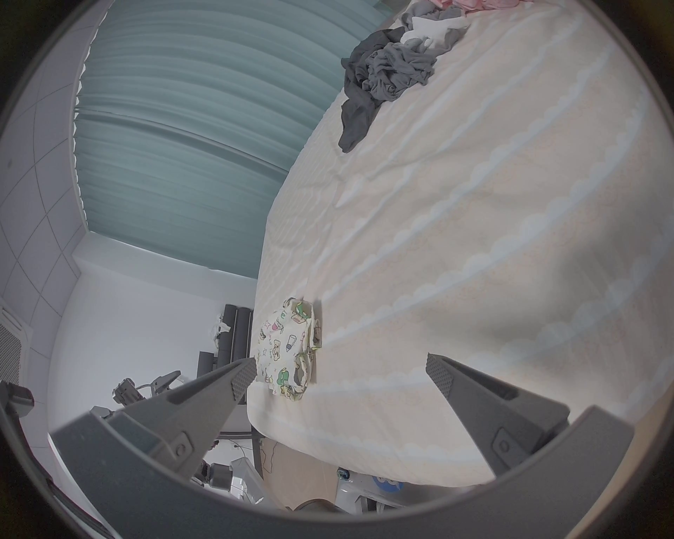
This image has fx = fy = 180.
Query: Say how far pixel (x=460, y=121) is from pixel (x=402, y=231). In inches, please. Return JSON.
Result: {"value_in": 6.6}
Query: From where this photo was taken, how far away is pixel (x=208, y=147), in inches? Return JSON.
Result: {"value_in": 44.4}
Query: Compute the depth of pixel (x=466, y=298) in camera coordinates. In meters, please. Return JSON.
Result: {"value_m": 0.133}
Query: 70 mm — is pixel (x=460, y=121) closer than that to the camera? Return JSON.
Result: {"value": false}
